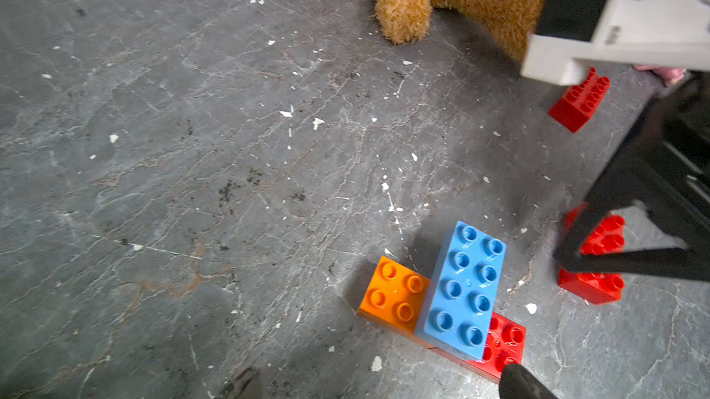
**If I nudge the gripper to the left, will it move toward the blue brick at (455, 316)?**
No.

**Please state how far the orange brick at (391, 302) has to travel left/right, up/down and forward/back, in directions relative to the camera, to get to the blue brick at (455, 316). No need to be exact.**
Right 3 cm / down 0 cm / back 2 cm.

